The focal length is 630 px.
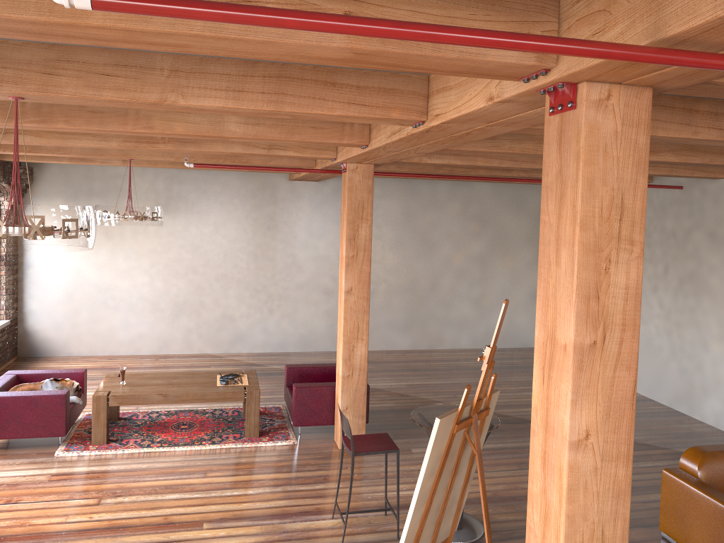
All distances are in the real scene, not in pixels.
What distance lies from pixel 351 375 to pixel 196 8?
5.64m

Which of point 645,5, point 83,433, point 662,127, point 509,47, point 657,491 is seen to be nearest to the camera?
point 509,47

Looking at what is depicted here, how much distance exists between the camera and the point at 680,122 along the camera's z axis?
13.5ft

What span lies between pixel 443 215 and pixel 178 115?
25.0 feet

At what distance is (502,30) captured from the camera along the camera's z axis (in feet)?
7.33

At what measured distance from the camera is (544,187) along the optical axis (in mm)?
2589

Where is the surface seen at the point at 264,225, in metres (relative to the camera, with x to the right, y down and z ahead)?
(-1.72, -0.31, 11.08)

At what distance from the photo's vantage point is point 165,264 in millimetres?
10745

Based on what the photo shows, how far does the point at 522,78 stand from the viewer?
8.16 ft

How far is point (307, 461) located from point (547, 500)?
14.1 ft

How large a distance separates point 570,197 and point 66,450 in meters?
6.06

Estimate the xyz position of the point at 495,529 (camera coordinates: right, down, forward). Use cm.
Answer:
(110, 236, 515)

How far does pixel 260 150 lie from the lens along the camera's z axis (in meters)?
6.40

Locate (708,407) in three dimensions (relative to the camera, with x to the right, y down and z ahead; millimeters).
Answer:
(4429, 2108, 7999)

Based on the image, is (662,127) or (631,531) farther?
(631,531)

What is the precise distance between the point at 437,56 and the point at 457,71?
0.25 meters

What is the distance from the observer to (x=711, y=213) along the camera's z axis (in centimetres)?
802

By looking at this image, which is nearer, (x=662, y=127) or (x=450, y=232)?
(x=662, y=127)

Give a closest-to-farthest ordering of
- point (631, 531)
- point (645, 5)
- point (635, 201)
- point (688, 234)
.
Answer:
point (645, 5) < point (635, 201) < point (631, 531) < point (688, 234)

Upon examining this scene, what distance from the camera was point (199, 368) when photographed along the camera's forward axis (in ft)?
32.7

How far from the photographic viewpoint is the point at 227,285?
1100 centimetres

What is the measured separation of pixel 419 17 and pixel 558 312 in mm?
1239

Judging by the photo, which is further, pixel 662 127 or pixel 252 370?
pixel 252 370
